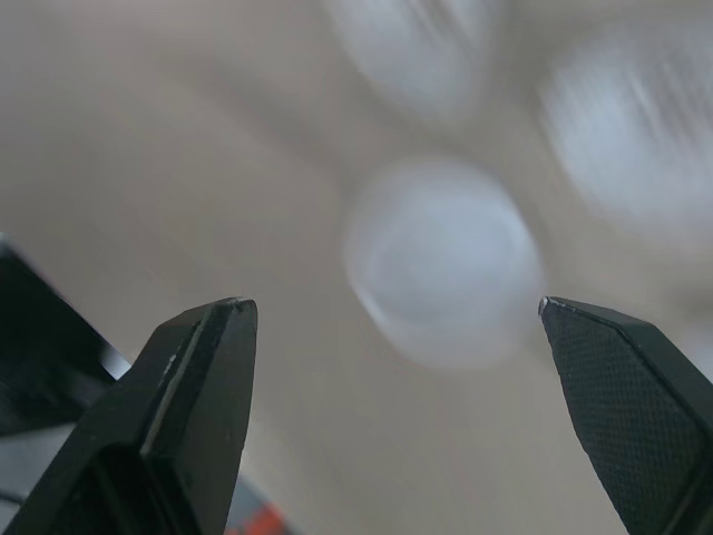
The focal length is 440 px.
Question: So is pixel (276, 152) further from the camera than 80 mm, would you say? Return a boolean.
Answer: true

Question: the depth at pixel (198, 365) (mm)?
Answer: 67 mm

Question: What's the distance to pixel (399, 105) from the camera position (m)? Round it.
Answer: 0.18 m

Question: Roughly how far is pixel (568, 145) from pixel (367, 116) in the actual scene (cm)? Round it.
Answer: 8 cm

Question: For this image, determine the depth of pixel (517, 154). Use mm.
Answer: 164 mm

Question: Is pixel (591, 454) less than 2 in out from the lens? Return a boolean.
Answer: false

